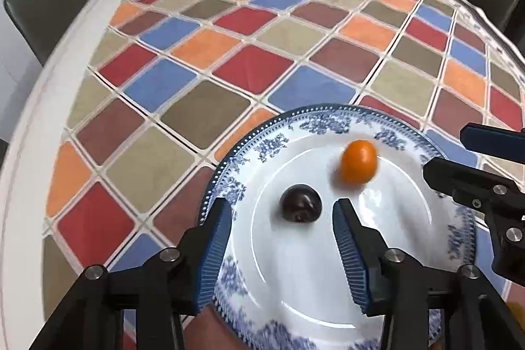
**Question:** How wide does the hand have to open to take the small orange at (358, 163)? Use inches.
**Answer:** About 1.1in

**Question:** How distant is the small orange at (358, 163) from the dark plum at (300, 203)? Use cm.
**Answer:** About 5.1cm

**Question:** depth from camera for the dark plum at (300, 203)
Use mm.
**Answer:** About 173mm

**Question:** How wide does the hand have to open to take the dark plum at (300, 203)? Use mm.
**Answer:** About 28mm

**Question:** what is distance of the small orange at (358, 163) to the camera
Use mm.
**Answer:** About 185mm

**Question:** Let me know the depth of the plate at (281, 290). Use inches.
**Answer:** About 6.2in

